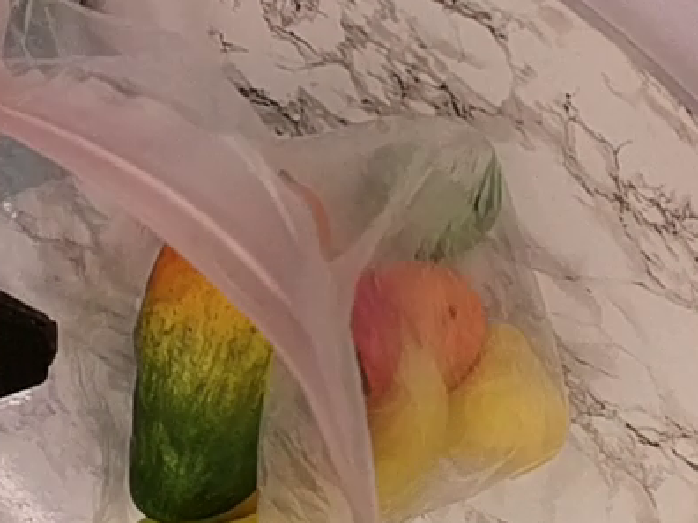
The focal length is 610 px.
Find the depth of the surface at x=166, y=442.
18.2 cm
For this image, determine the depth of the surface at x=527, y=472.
34.0 cm
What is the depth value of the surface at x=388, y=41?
41.4 cm
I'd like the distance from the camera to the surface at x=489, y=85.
40.7 cm
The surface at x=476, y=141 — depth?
39.3 cm
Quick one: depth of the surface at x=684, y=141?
40.4 cm
